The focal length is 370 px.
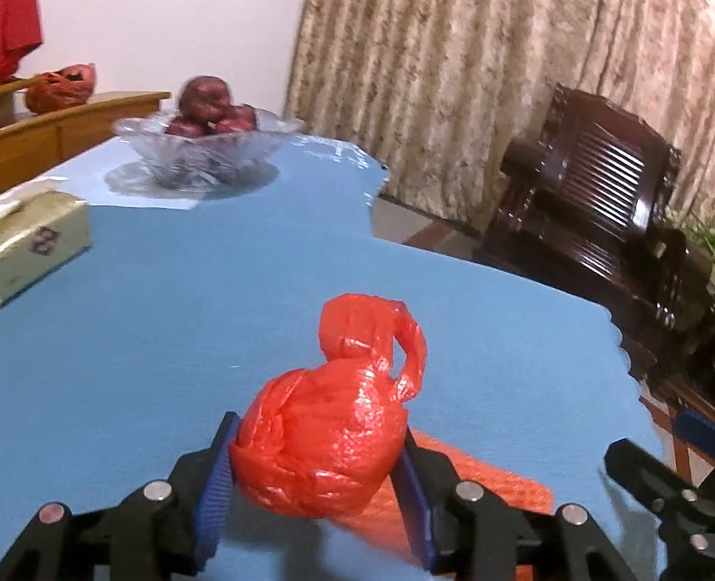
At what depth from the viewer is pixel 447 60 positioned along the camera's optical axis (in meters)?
1.70

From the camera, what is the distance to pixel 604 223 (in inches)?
54.73

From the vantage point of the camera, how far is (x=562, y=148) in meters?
1.42

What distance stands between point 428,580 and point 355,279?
238mm

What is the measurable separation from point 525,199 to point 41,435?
1309mm

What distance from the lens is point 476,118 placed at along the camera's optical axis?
1.78m

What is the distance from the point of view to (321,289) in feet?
0.97

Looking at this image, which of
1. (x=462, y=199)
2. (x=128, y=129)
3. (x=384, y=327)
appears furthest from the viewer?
(x=462, y=199)

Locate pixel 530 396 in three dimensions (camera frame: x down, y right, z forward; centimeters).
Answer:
(7.4, 13.1, 24.6)

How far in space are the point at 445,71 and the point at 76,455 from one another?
2.15 m

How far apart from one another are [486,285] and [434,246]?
138.7cm

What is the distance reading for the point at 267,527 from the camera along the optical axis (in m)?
0.14

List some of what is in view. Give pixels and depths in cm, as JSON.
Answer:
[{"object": "blue tablecloth", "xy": [70, 389], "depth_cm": 16.4}]

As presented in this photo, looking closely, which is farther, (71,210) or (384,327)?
(71,210)

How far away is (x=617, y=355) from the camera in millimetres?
325

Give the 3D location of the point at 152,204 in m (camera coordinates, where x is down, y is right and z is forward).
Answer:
(-0.110, -0.240, 0.387)

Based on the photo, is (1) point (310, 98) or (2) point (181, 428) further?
(1) point (310, 98)

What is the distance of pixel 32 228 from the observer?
21.1 cm
